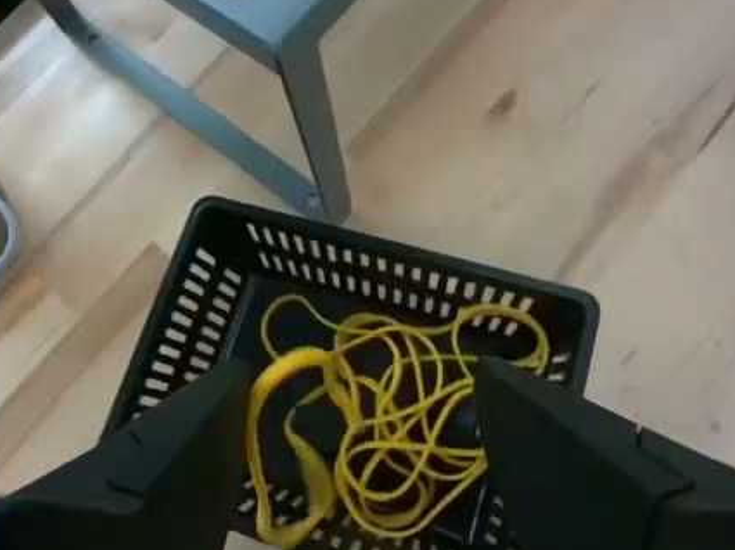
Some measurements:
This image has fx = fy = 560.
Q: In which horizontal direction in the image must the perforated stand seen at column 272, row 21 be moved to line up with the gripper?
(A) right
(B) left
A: A
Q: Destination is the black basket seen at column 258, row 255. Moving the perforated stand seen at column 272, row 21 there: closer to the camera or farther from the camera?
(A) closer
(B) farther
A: B
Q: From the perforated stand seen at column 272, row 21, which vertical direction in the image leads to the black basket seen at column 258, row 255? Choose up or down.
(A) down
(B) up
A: A
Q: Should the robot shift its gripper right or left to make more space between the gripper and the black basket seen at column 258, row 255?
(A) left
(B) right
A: B
